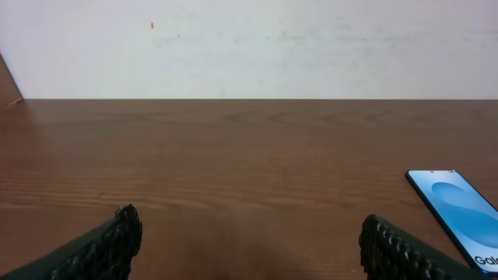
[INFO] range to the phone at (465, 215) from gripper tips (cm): 33
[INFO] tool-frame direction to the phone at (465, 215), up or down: down
